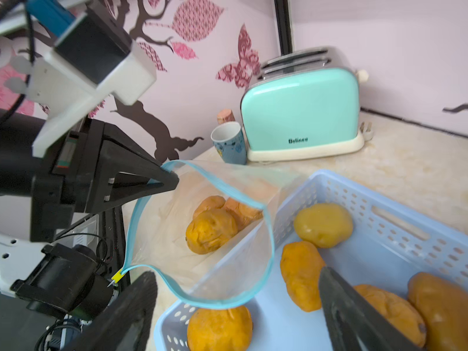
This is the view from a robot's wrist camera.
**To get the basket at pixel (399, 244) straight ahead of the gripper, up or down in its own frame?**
Down

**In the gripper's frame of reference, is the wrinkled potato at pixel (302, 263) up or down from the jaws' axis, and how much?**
14.5 centimeters down

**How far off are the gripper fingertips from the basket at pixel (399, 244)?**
About 30.3 centimeters

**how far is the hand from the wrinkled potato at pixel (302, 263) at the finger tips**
About 21.3 centimeters

